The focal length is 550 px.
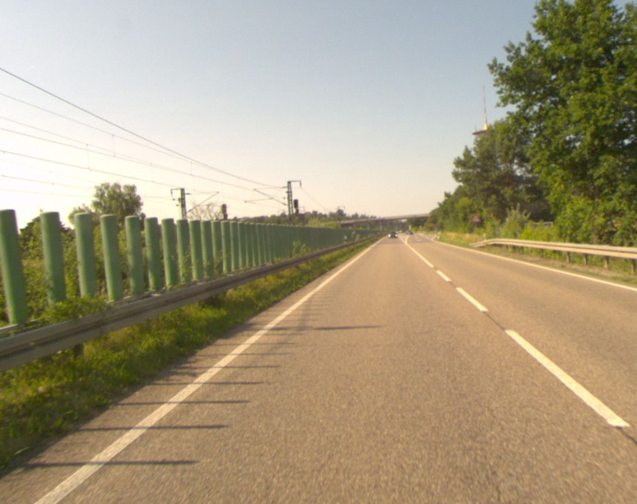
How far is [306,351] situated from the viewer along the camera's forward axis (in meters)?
7.90

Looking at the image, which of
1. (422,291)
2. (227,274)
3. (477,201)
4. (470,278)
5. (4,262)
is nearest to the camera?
(4,262)

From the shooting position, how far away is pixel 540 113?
872 inches

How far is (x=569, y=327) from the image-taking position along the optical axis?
27.4 feet

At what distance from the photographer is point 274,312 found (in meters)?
11.8

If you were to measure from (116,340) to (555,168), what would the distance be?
79.7 feet

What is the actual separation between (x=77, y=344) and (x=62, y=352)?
264 mm

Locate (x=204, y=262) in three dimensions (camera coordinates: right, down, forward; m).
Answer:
(-2.34, 0.20, 12.03)

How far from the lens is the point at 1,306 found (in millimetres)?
6113

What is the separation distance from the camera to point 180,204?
68555 mm

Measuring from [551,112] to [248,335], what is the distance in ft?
56.2

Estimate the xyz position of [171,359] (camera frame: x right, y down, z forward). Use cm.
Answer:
(-184, 137, 740)

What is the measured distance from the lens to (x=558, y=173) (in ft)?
84.7

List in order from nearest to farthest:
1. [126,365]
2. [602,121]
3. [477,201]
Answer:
[126,365] → [602,121] → [477,201]

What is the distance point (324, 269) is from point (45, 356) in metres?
16.4

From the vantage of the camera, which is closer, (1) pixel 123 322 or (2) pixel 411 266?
(1) pixel 123 322

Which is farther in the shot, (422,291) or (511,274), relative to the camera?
(511,274)

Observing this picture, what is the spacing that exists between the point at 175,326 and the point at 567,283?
1030 centimetres

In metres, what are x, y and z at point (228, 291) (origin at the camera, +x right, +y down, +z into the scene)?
(-1.85, 0.84, 12.17)

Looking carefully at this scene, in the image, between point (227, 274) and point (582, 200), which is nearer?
point (227, 274)

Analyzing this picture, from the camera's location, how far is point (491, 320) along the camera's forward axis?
9.41m

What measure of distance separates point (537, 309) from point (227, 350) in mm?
5969

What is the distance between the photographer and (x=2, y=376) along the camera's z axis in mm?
5424
